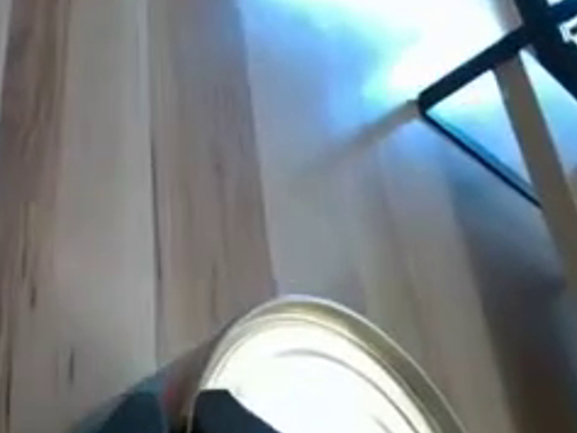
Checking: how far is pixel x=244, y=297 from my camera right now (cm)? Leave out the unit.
17.3
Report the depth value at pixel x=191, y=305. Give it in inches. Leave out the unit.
6.1
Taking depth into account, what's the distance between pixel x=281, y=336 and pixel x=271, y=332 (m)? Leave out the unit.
0.003
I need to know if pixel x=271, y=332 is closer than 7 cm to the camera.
no
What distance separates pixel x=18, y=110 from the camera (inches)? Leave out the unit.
5.7
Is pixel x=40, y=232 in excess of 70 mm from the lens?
yes
